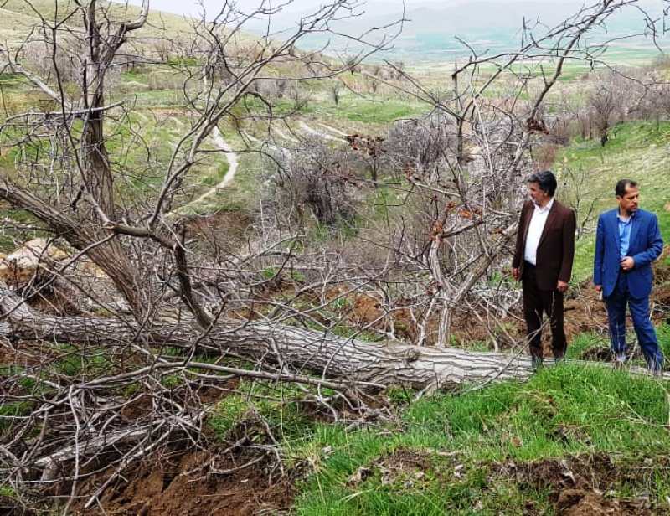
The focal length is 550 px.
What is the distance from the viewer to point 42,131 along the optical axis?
5207 millimetres

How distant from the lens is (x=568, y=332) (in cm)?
658

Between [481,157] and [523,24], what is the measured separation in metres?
1.71

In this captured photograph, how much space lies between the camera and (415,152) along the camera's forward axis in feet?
58.1

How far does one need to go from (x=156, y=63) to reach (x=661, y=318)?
6.05m

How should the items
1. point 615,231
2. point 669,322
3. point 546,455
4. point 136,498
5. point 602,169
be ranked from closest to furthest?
point 546,455 < point 136,498 < point 615,231 < point 669,322 < point 602,169

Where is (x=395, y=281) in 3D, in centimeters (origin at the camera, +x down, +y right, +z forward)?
(28, 71, 644)

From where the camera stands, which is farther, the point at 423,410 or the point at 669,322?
the point at 669,322

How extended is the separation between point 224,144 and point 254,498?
97.4ft

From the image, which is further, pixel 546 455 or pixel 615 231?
pixel 615 231

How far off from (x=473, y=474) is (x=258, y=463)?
5.23 ft

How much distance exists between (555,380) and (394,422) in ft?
3.83

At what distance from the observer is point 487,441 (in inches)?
128

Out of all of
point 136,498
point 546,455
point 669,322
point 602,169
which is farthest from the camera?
point 602,169

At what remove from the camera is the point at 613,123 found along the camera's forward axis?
98.1 feet

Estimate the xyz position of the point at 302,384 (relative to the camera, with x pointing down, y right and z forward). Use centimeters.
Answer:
(105, -27, 455)

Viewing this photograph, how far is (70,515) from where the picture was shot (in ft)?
11.9

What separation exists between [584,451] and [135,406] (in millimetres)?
3660

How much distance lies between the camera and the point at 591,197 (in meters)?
19.3

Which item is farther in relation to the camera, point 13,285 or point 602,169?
point 602,169

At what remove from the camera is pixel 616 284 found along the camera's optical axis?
4473 mm

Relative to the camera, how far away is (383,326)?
704cm

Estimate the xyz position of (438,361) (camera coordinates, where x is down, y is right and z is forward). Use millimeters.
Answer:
(875, 875, 4637)
